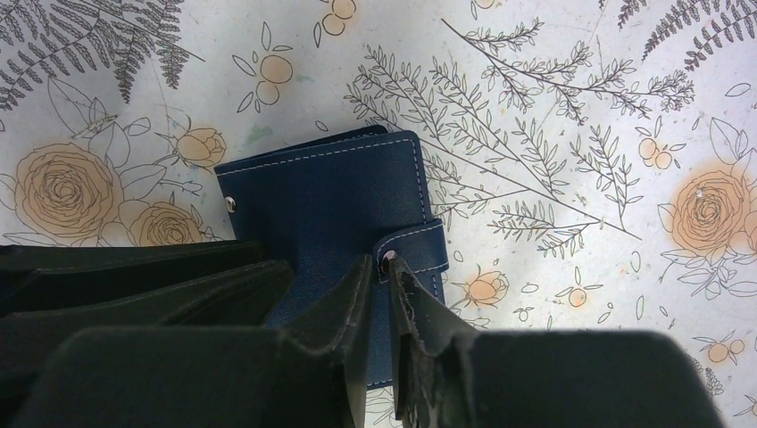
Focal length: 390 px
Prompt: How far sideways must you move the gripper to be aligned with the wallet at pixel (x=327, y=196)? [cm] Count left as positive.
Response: 2.1

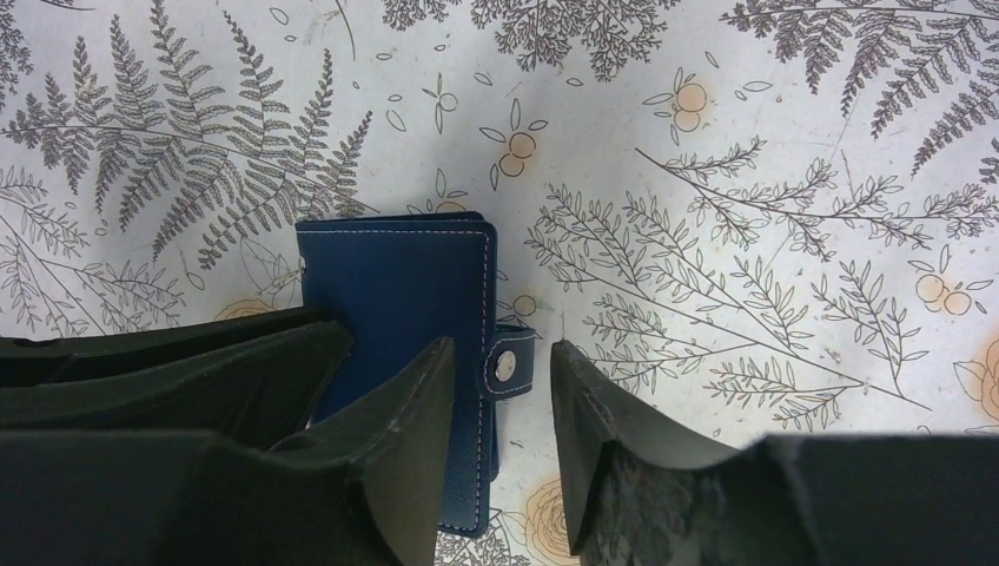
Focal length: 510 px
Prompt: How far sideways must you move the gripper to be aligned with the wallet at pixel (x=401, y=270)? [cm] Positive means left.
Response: 3.4

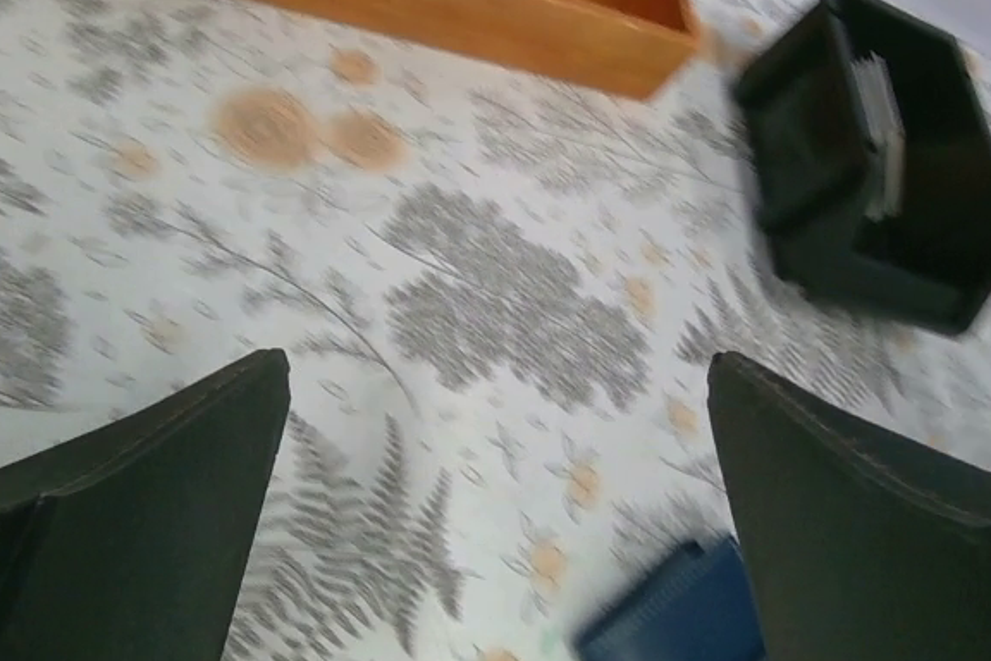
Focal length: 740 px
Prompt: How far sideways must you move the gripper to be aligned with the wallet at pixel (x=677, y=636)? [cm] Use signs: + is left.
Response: -6.2

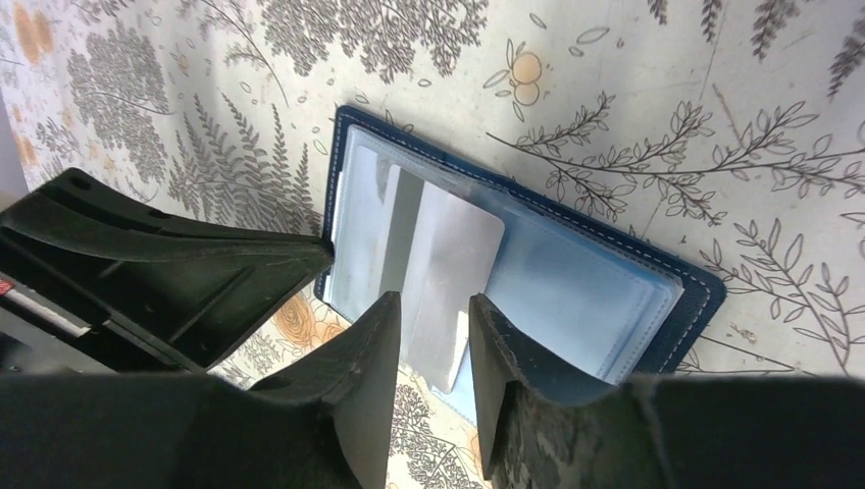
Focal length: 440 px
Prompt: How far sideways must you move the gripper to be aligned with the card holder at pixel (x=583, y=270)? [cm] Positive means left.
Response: -4.9

